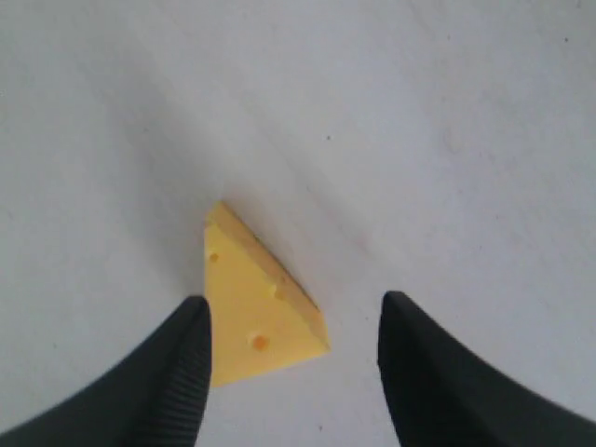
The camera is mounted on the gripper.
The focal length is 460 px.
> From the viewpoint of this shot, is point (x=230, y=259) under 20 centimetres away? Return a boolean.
True
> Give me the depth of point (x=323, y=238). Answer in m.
It's about 0.203 metres away.
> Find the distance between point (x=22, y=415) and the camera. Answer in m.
The camera is 0.214 metres from point (x=22, y=415).
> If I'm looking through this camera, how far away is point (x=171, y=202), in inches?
Point (x=171, y=202) sits about 8.0 inches away.
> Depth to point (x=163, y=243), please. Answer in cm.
The depth is 20.4 centimetres.
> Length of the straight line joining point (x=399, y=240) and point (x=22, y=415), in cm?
About 19.1 centimetres apart.
